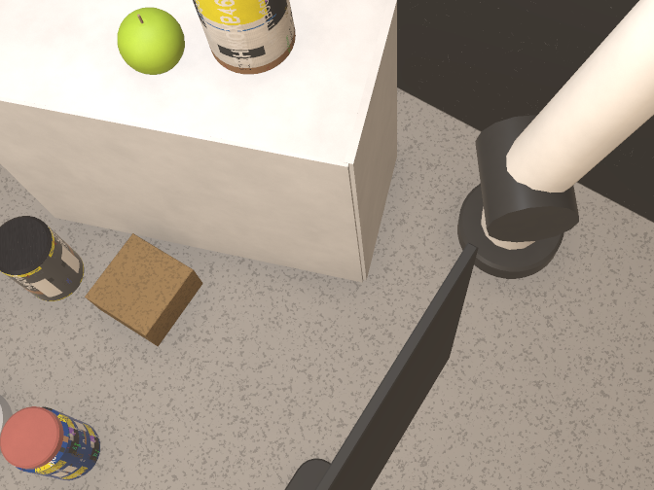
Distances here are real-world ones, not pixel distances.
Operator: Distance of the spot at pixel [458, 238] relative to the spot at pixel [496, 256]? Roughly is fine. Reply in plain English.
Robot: Just about 61 millimetres.
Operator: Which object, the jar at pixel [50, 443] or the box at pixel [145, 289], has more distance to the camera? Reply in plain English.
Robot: It's the box.
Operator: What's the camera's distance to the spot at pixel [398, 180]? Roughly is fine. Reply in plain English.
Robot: That's 1041 millimetres.
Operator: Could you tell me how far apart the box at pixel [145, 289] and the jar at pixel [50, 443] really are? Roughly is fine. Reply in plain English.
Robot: Looks like 210 millimetres.
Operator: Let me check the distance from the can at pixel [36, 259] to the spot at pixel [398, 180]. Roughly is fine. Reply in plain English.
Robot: Roughly 454 millimetres in a straight line.
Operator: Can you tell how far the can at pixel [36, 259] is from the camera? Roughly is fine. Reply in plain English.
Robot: I'd say 922 millimetres.
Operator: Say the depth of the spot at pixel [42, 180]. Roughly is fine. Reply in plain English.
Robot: The camera is 935 millimetres from the spot at pixel [42, 180].
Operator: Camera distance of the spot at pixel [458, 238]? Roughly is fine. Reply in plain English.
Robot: Looks like 997 millimetres.
